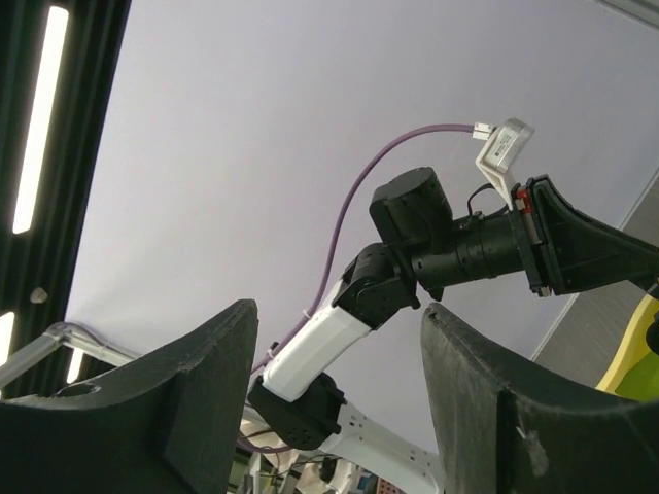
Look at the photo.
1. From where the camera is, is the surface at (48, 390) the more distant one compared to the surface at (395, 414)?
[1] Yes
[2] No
[1] Yes
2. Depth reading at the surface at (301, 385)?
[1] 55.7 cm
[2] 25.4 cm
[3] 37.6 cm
[1] 55.7 cm
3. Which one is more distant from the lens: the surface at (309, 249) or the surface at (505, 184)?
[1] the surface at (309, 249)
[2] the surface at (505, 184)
[1] the surface at (309, 249)
